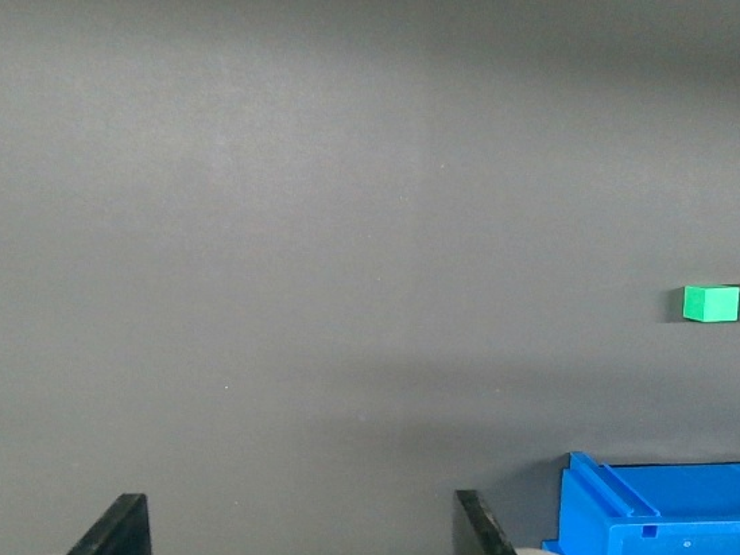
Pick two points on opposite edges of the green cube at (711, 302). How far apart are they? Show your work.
Real span ≈ 3.8 cm
Endpoints: (711, 286), (711, 321)
Span in pixels = 321 - 286 = 35 px
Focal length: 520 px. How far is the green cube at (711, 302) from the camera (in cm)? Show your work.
Distance from the camera = focal length × real span / span in pixels = 520 × 3.8 / 35 = 56.5 cm
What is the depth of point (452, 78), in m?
0.53
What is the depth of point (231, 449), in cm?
60.6
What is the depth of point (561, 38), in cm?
52.5
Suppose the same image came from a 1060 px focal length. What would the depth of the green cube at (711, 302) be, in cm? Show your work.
Distance from the camera = focal length × real span / span in pixels = 1060 × 3.8 / 35 = 115.1 cm
